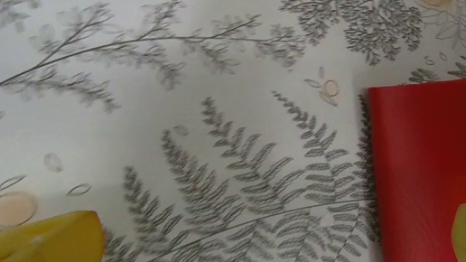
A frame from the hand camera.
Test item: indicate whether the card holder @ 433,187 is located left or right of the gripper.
Right.
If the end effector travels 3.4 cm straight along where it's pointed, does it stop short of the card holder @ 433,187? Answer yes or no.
Yes.
